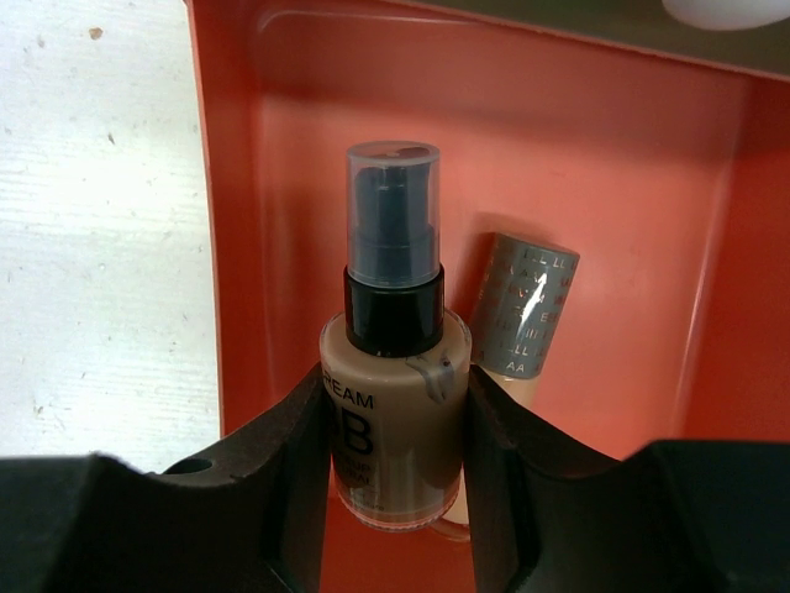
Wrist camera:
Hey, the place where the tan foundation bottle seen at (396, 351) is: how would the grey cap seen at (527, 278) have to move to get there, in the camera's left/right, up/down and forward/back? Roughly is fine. left: 4 centimetres, down: 2 centimetres, back: 6 centimetres
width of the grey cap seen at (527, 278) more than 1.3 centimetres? yes
